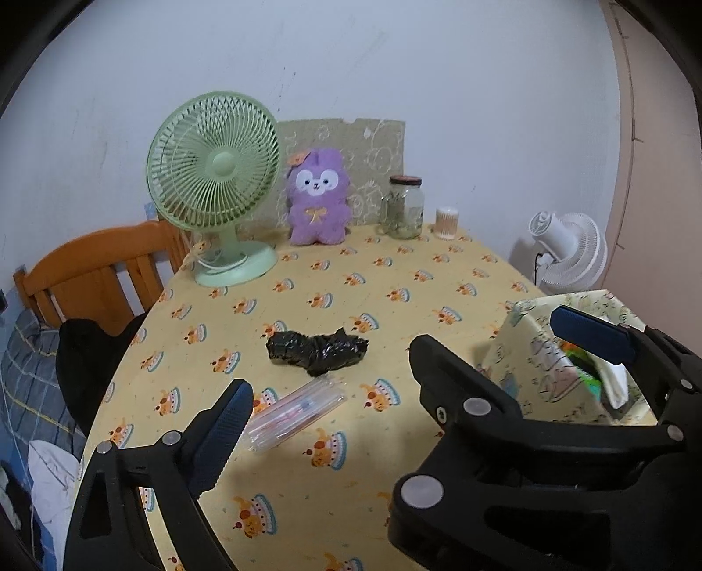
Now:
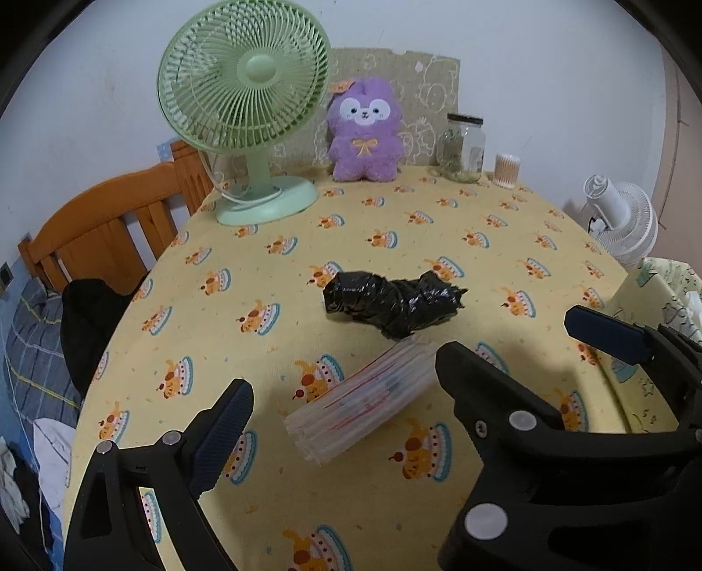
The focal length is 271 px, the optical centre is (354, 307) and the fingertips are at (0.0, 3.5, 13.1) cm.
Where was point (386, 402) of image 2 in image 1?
[301, 416]
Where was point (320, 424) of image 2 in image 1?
[259, 429]
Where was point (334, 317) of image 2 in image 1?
[275, 362]
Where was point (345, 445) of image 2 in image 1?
[273, 441]
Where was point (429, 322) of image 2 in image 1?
[339, 365]
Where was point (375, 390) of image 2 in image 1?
[294, 408]
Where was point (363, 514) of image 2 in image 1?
[284, 487]
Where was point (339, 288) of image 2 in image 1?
[273, 343]
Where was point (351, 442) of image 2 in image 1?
[277, 440]
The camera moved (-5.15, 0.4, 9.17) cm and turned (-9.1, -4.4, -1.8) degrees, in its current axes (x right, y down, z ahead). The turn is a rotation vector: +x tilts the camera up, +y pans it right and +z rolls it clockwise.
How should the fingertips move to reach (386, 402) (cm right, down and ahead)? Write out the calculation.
Same point in image 1: (301, 416)
Lens distortion: too large to triangulate
Depth by eye ≈ 14.7 cm
Right of the camera ≈ 1.9 cm
Down from the camera ≈ 5.4 cm
From the fingertips = (right, down, depth) − fingertips = (1.9, 5.4, 14.7) − (0.0, 3.5, 13.1) = (1.9, 1.9, 1.6) cm
Would closing now pinch that exact spot? no
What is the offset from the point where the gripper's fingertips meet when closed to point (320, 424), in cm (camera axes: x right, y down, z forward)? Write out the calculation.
Same point in image 1: (259, 429)
Lens distortion: too large to triangulate
Depth by eye ≈ 14.3 cm
Right of the camera ≈ -1.9 cm
Down from the camera ≈ 6.7 cm
From the fingertips = (right, down, depth) − fingertips = (-1.9, 6.7, 14.3) − (0.0, 3.5, 13.1) = (-1.9, 3.2, 1.2) cm
Would closing now pinch that exact spot? no
